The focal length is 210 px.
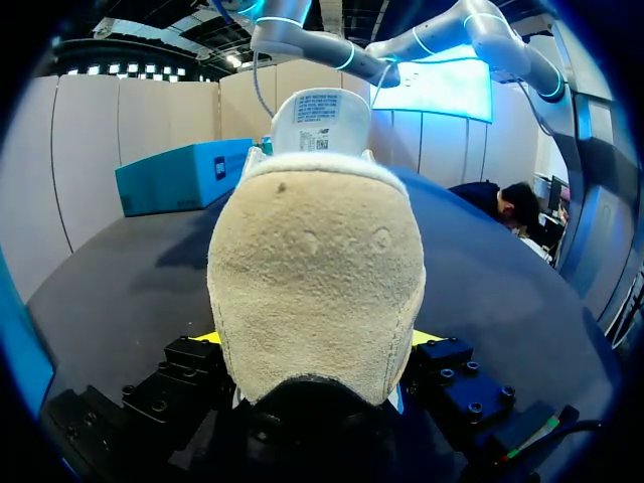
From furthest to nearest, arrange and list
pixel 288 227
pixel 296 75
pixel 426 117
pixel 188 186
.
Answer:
pixel 296 75 > pixel 426 117 > pixel 188 186 > pixel 288 227

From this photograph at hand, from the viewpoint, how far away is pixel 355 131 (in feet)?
0.463

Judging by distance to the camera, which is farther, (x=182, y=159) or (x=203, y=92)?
(x=203, y=92)

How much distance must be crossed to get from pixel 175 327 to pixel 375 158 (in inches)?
86.74

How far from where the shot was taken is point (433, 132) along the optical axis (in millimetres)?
1633

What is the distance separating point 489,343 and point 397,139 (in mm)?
2133

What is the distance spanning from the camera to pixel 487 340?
0.119m

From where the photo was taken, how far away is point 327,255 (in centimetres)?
5.5

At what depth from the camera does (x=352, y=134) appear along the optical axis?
5.64 inches

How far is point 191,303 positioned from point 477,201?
111.8 centimetres

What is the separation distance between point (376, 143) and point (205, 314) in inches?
85.18

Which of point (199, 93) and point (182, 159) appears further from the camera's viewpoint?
point (199, 93)

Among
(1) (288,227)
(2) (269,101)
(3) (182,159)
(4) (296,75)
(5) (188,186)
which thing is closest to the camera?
(1) (288,227)

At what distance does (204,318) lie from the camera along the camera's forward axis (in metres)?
0.150

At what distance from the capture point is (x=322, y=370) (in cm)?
5.8

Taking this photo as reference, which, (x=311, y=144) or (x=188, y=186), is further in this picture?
(x=188, y=186)

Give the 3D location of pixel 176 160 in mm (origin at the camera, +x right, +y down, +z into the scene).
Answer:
(-293, -176, 338)

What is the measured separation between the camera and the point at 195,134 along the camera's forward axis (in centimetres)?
202.1

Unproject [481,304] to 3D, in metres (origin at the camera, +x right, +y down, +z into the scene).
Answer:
(0.155, 0.056, 0.156)

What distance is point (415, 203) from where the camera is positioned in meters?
0.420

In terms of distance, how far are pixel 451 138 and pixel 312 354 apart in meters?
2.237

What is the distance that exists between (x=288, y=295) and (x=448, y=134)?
7.336ft

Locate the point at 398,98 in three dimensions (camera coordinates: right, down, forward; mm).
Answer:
(649, -1219, 1348)
